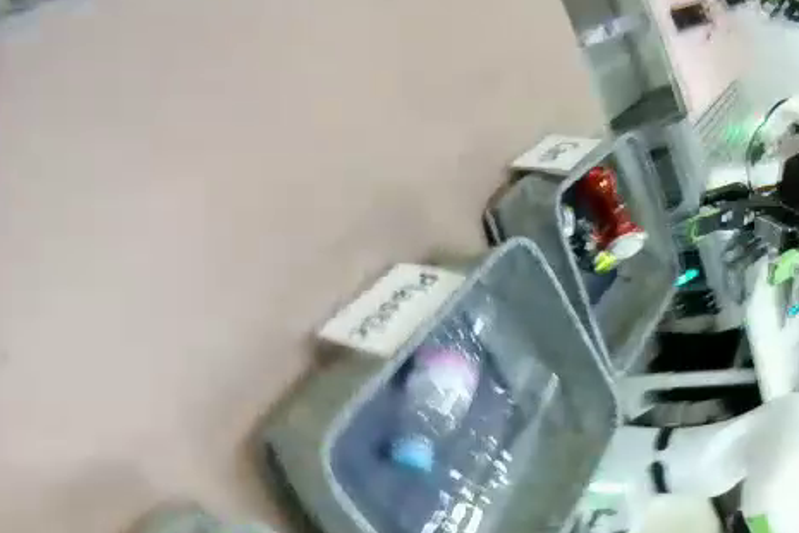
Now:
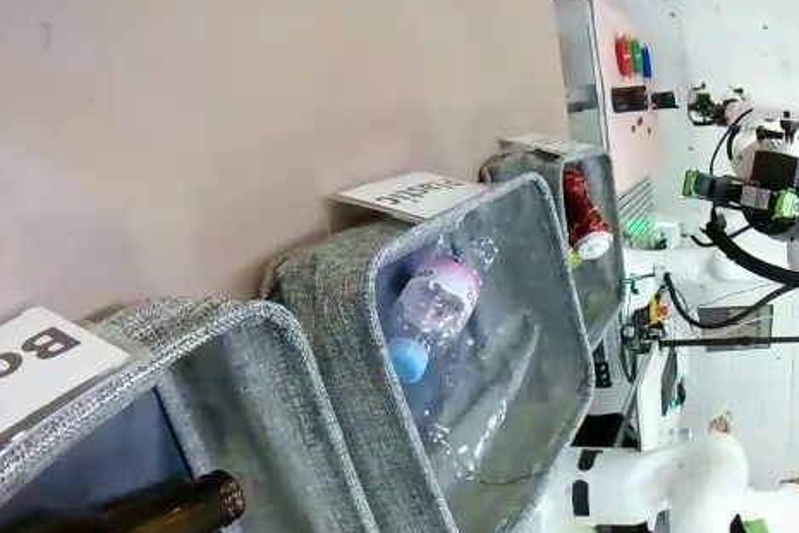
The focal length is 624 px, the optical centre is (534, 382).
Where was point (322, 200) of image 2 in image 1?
[301, 341]
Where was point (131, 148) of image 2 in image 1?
[107, 393]
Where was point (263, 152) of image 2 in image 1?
[229, 328]
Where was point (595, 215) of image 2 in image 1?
[622, 214]
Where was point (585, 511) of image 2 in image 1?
[664, 489]
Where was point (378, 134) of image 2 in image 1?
[350, 242]
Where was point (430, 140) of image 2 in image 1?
[415, 213]
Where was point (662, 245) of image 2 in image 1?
[754, 161]
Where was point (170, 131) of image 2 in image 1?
[136, 360]
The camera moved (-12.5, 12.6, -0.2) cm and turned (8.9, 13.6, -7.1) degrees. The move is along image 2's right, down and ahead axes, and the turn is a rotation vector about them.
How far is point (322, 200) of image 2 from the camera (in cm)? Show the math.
Same point in image 1: (301, 341)
Lens distortion: too large to triangulate
Depth: about 38.6 cm
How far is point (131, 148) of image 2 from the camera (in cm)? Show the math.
Same point in image 1: (107, 393)
Lens distortion: too large to triangulate
Depth: about 24.0 cm
